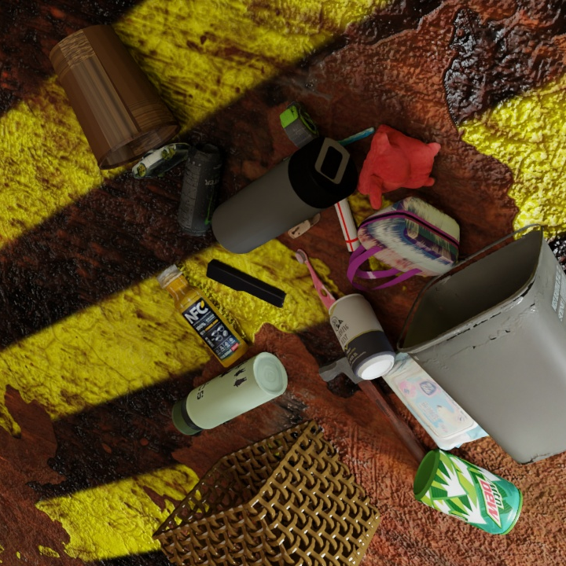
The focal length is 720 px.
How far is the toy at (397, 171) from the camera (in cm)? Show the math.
Opposite edges: (400, 131), (373, 208)
True span parallel to the image plane ≈ 10.2 cm
Span in pixels = √((400 - 373)² + (208 - 131)²) = 82 px
Depth = focal length · true span / span in pixels = 720 · 10.2 / 82 = 89.6 cm
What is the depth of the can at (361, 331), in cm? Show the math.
Opposite edges: (340, 297), (380, 377)
True span parallel to the image plane ≈ 12.8 cm
Span in pixels = √((380 - 340)² + (377 - 297)²) = 89 px
Depth = focal length · true span / span in pixels = 720 · 12.8 / 89 = 103.6 cm
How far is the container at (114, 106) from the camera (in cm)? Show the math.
Opposite edges: (78, 30), (139, 158)
True span parallel to the image plane ≈ 20.4 cm
Span in pixels = √((139 - 78)² + (158 - 30)²) = 142 px
Depth = focal length · true span / span in pixels = 720 · 20.4 / 142 = 103.4 cm
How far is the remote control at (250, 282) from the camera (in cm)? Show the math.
Opposite edges: (207, 266), (284, 301)
True span parallel to the image plane ≈ 13.4 cm
Span in pixels = √((284 - 207)² + (301 - 266)²) = 85 px
Depth = focal length · true span / span in pixels = 720 · 13.4 / 85 = 113.5 cm
